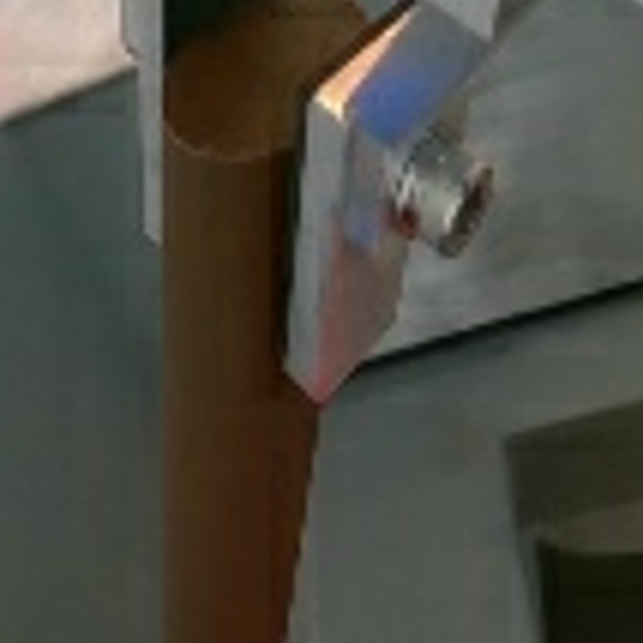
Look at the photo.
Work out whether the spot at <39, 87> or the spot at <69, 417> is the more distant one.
The spot at <39, 87>.

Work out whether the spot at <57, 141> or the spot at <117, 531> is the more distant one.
The spot at <57, 141>.

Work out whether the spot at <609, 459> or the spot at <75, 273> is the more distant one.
The spot at <75, 273>.

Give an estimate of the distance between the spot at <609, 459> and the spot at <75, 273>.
Approx. 37.5 cm.

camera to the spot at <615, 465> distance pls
Approx. 52.8 cm.

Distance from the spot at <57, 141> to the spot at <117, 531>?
Approx. 26.5 cm.

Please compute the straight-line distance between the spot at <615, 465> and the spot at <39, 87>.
Approx. 52.0 cm.

